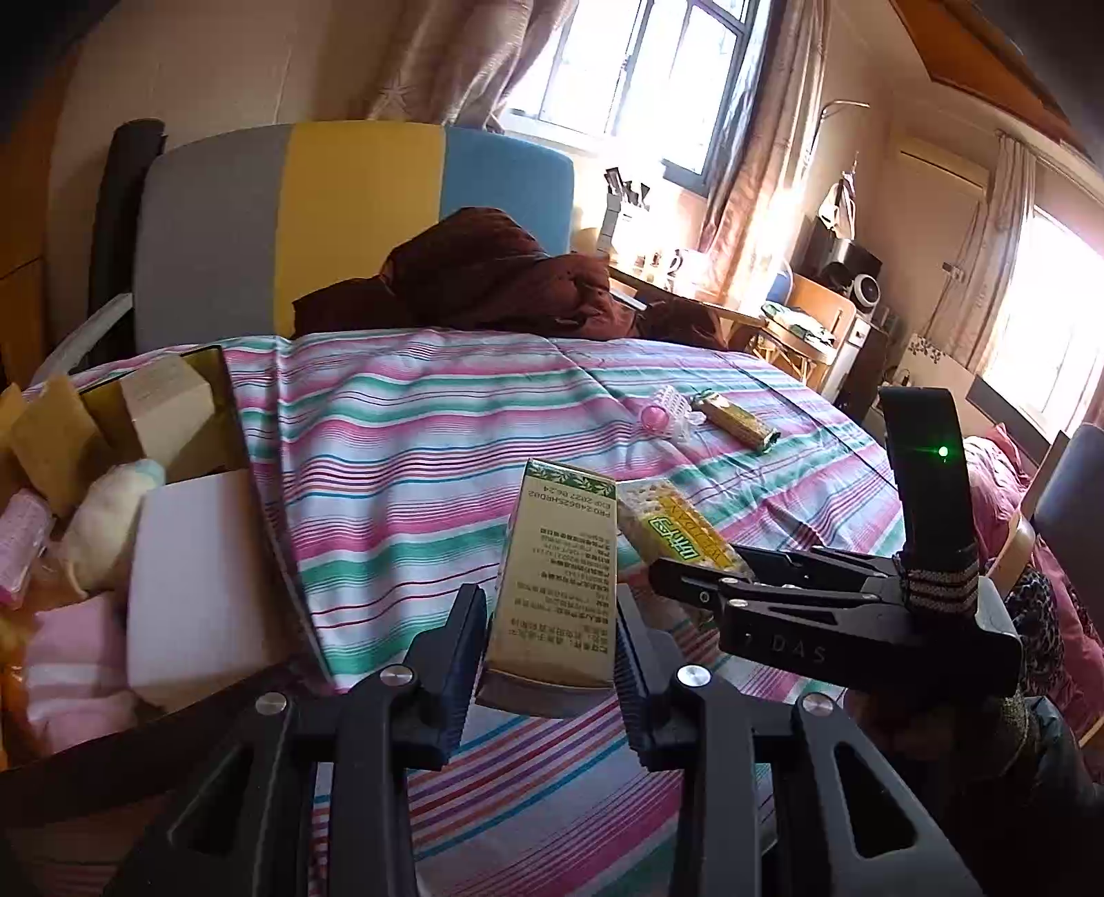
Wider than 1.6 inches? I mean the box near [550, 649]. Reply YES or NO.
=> NO
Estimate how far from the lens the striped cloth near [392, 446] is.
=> ~27.2 centimetres
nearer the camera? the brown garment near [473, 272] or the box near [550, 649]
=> the box
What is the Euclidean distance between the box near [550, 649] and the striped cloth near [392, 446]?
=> ~21.6 centimetres
